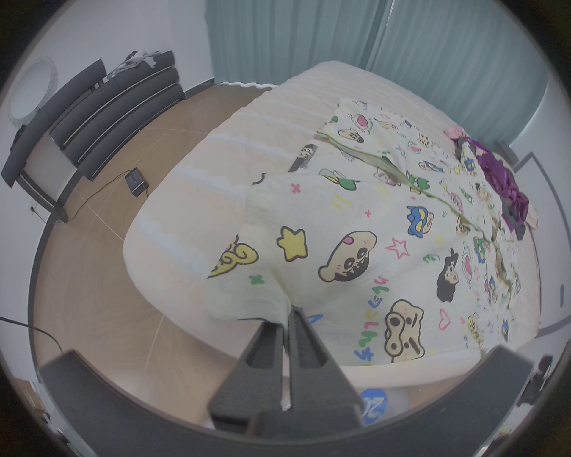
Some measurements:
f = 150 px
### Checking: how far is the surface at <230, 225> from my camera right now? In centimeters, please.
Approximately 13.0 centimeters

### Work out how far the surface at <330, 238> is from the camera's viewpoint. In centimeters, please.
Approximately 11.8 centimeters

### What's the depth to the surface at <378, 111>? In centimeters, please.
Approximately 25.5 centimeters

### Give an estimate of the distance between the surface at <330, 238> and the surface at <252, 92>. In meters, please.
Approximately 1.815 meters

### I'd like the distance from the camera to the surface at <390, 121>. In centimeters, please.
Approximately 24.2 centimeters

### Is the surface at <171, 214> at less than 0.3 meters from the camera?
Yes

